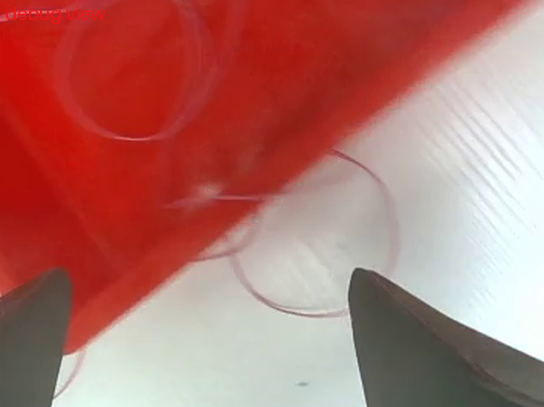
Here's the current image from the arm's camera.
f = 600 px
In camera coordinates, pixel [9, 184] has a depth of 29 cm.
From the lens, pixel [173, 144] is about 31 cm away.
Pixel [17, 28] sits 32 cm from the camera.
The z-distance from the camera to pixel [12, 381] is 10 cm.
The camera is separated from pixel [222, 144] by 31 cm.
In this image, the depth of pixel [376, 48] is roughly 29 cm.
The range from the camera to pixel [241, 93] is 30 cm.
